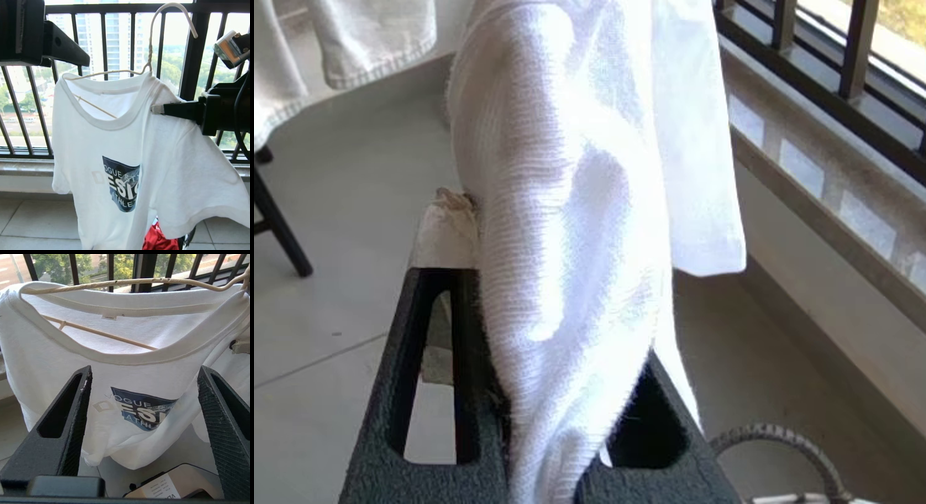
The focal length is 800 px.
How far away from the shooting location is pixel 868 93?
107.9 centimetres

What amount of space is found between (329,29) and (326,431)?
58.8cm

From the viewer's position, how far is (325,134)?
1730mm

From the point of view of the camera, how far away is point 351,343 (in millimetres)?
1280

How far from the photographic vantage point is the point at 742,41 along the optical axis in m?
1.235

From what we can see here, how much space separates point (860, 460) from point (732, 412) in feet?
0.526

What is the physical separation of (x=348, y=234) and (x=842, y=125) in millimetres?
871

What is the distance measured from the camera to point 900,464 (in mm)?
1057

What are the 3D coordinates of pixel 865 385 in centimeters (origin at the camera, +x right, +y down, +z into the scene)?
(35.1, 17.5, 112.6)

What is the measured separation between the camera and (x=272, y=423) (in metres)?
1.174

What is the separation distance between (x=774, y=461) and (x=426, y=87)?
1.154 meters

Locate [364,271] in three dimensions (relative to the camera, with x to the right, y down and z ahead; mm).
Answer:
(-403, 35, 1396)

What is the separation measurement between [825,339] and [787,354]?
0.056 m

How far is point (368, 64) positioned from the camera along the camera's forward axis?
1036 mm

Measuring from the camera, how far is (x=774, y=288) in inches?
49.07

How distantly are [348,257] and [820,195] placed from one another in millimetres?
826

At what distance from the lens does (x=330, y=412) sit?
1.182 metres

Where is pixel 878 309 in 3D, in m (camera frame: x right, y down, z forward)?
(0.326, 0.066, 1.001)
